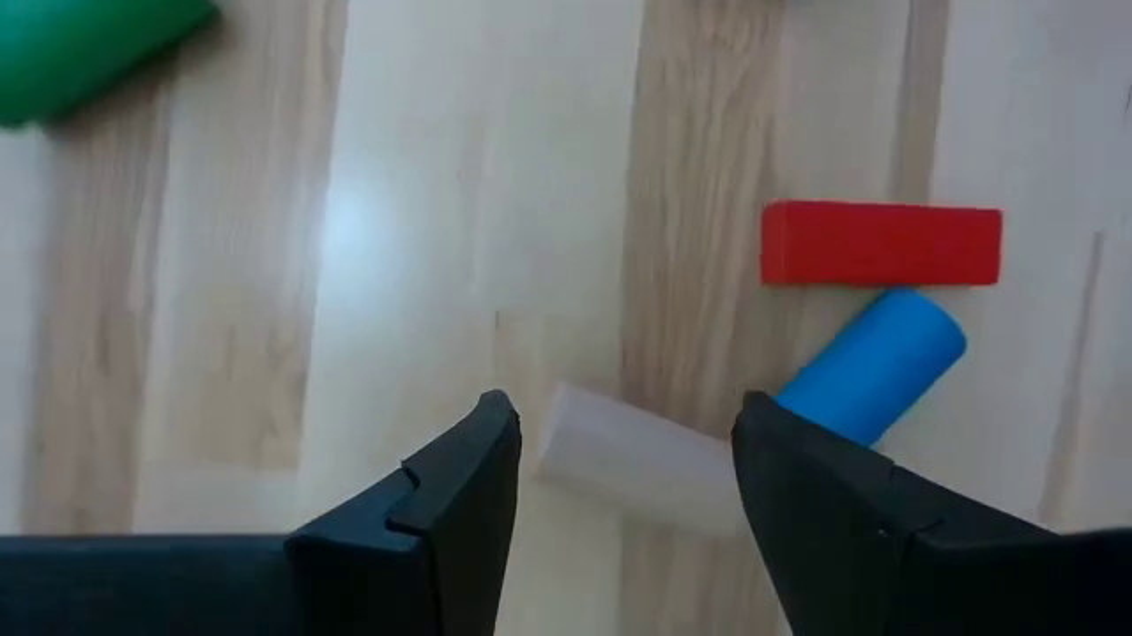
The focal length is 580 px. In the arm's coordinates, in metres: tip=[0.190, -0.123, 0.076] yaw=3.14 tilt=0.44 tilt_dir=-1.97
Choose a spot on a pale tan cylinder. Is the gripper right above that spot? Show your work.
Pale tan cylinder: at (628, 463)
Going straight down, the gripper lands at: (567, 397)
Offset right in the image: about 0.018 m
Offset up in the image: about -0.020 m
Image right, in the arm's axes = (cos(yaw), sin(yaw)) = (cos(3.14), sin(3.14)) = (-1.000, 0.002)
Image up, in the arm's axes = (-sin(yaw), cos(yaw)) = (-0.002, -1.000)
Move = offset right * image right + offset up * image up = 0.018 * (-1.000, 0.002) + (-0.020) * (-0.002, -1.000) = (-0.018, 0.020) m
Target = tip + move = (0.190, -0.123) + (-0.018, 0.020) = (0.172, -0.103) m
Distance to move = sqrt((-0.018)^2 + 0.020^2) = 0.027 m
Lined up (within 0.02 m)? 0.027 >= 0.02, so no
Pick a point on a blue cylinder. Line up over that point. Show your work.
Blue cylinder: at (878, 368)
Going straight down, the gripper lands at: (567, 397)
Offset right in the image: about 0.088 m
Offset up in the image: about 0.008 m
Image right, in the arm's axes = (cos(yaw), sin(yaw)) = (cos(3.14), sin(3.14)) = (-1.000, 0.002)
Image up, in the arm's axes = (-sin(yaw), cos(yaw)) = (-0.002, -1.000)
Move = offset right * image right + offset up * image up = 0.088 * (-1.000, 0.002) + 0.008 * (-0.002, -1.000) = (-0.088, -0.008) m
Target = tip + move = (0.190, -0.123) + (-0.088, -0.008) = (0.102, -0.131) m
Distance to move = sqrt((-0.088)^2 + (-0.008)^2) = 0.088 m
Lined up before the move (within 0.02 m)? 0.088 >= 0.02, so no
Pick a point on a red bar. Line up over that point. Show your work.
Red bar: at (879, 244)
Going straight down, the gripper lands at: (567, 397)
Offset right in the image: about 0.095 m
Offset up in the image: about 0.046 m
Image right, in the arm's axes = (cos(yaw), sin(yaw)) = (cos(3.14), sin(3.14)) = (-1.000, 0.002)
Image up, in the arm's axes = (-sin(yaw), cos(yaw)) = (-0.002, -1.000)
Move = offset right * image right + offset up * image up = 0.095 * (-1.000, 0.002) + 0.046 * (-0.002, -1.000) = (-0.095, -0.046) m
Target = tip + move = (0.190, -0.123) + (-0.095, -0.046) = (0.095, -0.169) m
Distance to move = sqrt((-0.095)^2 + (-0.046)^2) = 0.106 m
Lined up before the move (within 0.02 m)? 0.106 >= 0.02, so no
